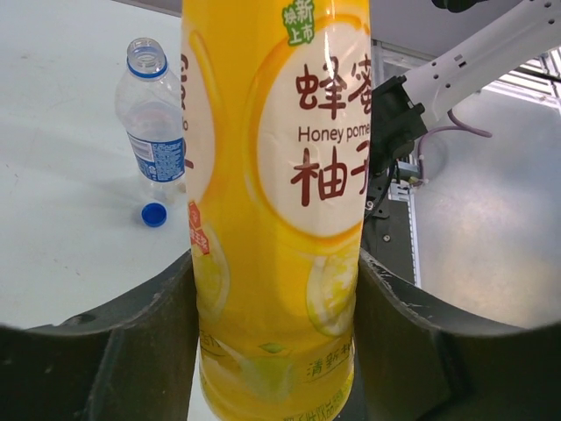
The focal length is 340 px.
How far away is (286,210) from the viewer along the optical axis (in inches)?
3.48

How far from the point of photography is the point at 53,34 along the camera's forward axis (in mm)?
536

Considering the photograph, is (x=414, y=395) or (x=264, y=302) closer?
(x=414, y=395)

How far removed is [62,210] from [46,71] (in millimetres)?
234

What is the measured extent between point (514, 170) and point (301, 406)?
681mm

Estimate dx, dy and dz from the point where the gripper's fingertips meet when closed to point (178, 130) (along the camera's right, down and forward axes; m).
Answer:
(-0.101, -0.099, 0.184)

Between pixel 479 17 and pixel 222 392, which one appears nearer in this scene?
pixel 222 392

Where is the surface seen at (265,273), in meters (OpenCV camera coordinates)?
(-0.005, 0.016, 0.094)

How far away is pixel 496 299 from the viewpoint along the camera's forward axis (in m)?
0.505

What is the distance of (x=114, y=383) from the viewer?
6.3cm

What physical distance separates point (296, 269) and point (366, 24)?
67 mm

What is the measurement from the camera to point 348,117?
8.7 centimetres

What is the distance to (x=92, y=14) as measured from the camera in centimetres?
57.1

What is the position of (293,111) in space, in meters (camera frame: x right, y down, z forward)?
(0.002, -0.024, 0.082)

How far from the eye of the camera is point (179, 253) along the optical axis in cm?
43.5

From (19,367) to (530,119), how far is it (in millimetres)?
882

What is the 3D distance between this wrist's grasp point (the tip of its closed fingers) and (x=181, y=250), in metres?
0.316

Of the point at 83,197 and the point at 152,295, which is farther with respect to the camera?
the point at 83,197

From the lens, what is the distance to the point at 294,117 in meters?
0.082

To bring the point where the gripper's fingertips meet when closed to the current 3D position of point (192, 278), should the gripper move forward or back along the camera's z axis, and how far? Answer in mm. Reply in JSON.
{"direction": "back", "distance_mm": 35}

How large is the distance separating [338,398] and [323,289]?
0.049 meters

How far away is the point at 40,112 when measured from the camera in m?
0.474

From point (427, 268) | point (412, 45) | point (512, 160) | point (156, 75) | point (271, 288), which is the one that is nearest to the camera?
point (271, 288)

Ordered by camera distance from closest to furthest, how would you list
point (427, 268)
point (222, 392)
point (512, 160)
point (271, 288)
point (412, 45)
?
point (271, 288) → point (222, 392) → point (427, 268) → point (512, 160) → point (412, 45)

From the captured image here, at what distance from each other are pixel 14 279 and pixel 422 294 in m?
0.449

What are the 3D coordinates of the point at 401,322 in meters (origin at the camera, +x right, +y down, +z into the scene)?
(0.028, 0.026, 0.081)

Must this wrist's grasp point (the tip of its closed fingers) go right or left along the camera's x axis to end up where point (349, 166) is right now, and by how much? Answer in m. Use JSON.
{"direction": "right", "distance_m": 0.019}
